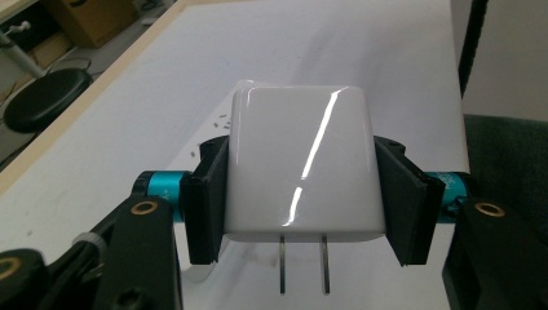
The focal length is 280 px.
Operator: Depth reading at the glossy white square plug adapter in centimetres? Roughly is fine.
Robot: ~9 cm
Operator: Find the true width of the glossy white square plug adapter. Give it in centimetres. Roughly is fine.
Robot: ~5 cm
